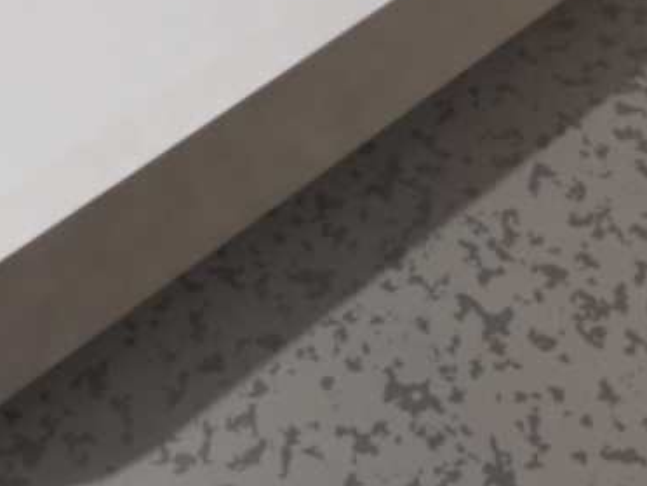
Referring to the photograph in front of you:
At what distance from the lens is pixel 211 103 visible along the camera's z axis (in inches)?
4.57

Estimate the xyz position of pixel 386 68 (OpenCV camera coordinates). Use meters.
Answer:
(0.010, -0.027, 0.142)

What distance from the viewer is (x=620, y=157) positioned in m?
0.16

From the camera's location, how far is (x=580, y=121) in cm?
16.1

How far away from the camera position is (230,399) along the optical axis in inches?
5.14

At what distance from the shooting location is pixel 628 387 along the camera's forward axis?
13.6cm

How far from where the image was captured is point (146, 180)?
4.48 inches

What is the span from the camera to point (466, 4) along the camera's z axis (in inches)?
5.74

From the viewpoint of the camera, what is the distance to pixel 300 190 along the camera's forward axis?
0.492 feet

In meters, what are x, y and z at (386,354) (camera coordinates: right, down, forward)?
(0.010, 0.017, 0.136)

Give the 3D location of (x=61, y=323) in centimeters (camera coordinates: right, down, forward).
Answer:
(-3.8, 1.2, 12.4)

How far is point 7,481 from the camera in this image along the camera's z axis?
0.400 feet
